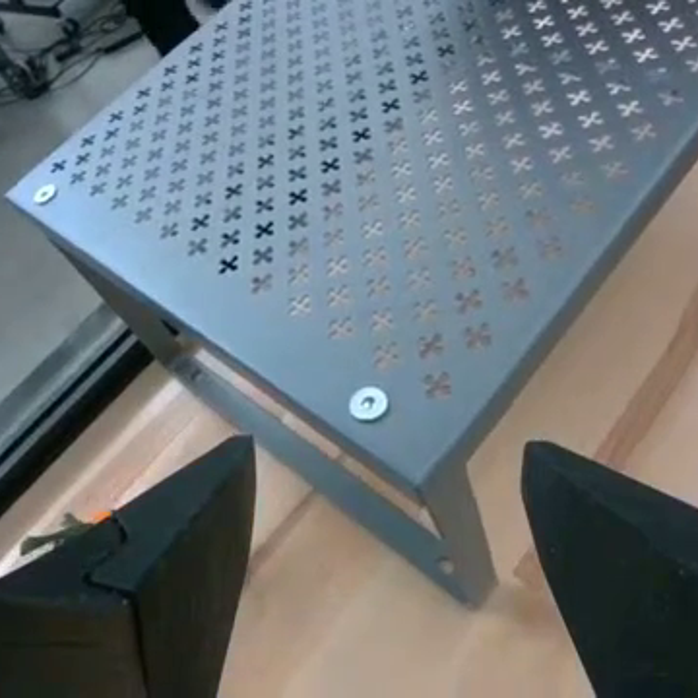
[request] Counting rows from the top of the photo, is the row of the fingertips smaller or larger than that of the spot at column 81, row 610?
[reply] Smaller.
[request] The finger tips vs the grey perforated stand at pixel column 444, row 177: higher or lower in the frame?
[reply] Lower.
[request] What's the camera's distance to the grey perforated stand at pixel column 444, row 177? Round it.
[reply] 19 cm.
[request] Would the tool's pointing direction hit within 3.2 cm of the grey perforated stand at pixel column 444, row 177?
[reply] No.
